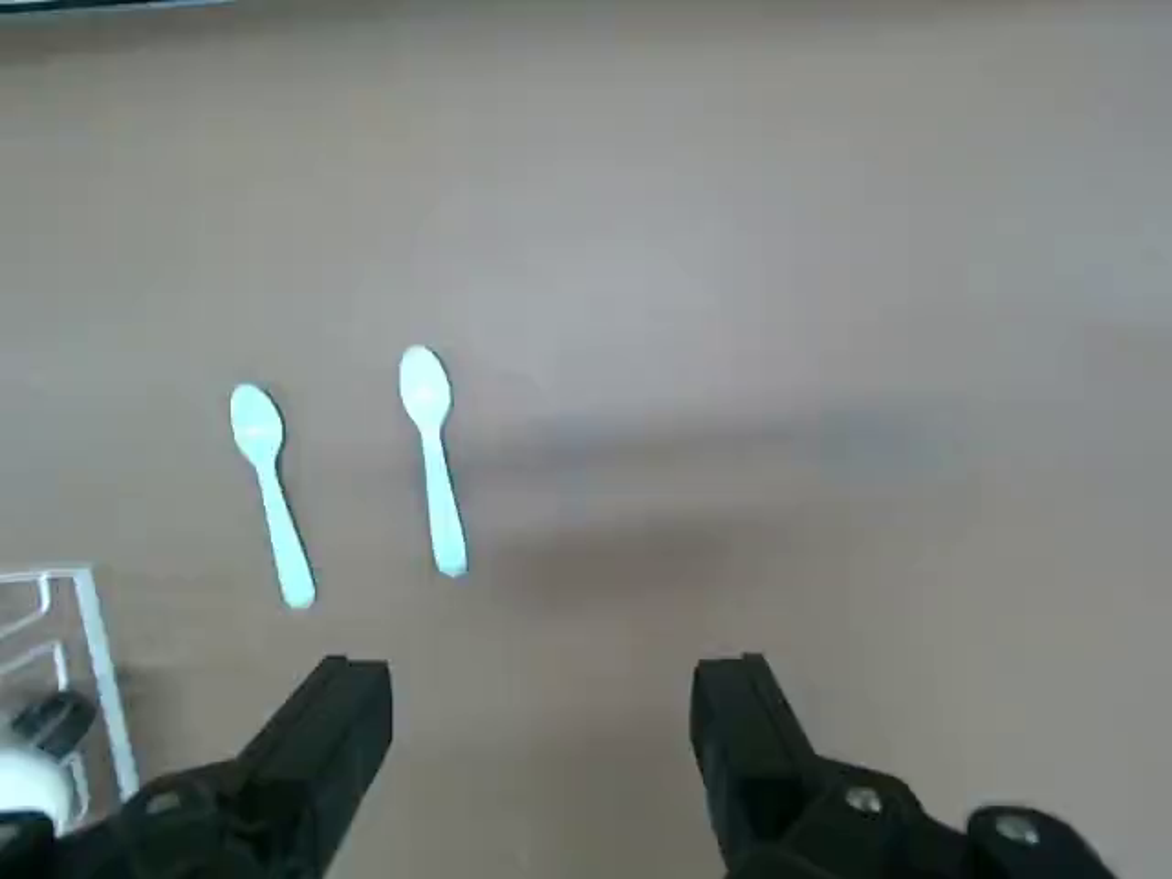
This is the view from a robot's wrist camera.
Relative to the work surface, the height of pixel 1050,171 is 0.0 cm.
